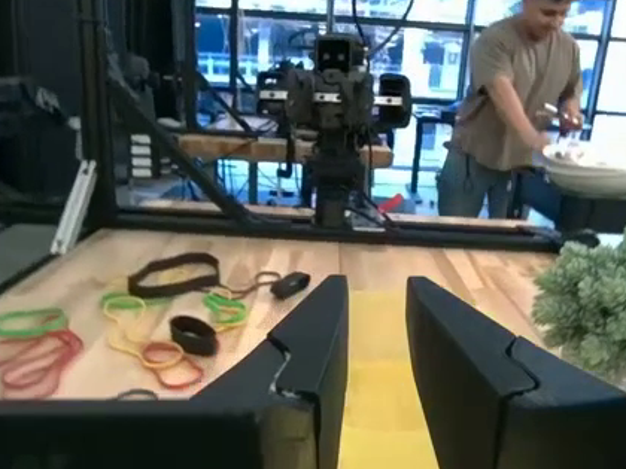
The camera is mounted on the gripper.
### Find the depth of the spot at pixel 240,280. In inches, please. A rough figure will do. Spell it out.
Twenty-four inches

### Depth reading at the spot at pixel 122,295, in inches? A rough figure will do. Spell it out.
Twenty-two inches

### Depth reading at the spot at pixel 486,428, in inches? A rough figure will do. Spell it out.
Three inches

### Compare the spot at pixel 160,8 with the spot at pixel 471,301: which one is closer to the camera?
The spot at pixel 471,301

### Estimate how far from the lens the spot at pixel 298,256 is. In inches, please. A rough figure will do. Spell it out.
Twenty-eight inches

